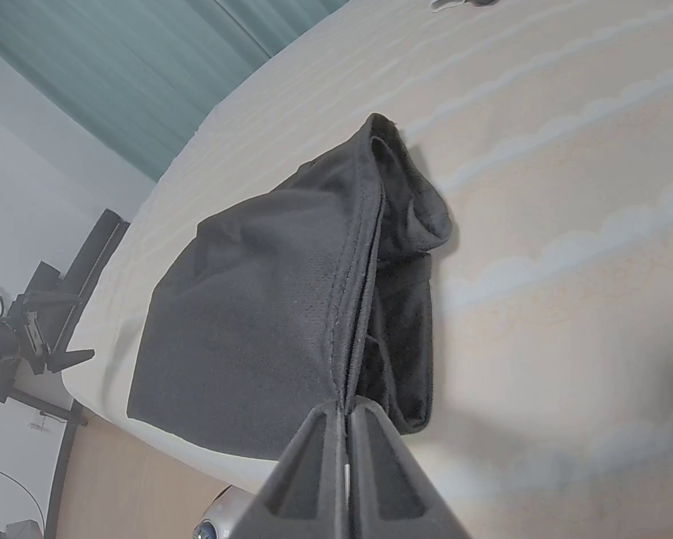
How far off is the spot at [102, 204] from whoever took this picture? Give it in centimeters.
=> approximately 195.6 centimeters
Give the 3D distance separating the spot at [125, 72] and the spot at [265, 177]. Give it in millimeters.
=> approximately 2125 millimeters
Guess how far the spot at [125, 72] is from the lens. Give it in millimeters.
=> approximately 1484 millimeters
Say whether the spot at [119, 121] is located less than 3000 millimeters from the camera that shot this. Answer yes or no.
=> yes
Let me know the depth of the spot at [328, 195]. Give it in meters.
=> approximately 0.174 meters
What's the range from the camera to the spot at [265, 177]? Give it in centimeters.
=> approximately 34.3 centimeters
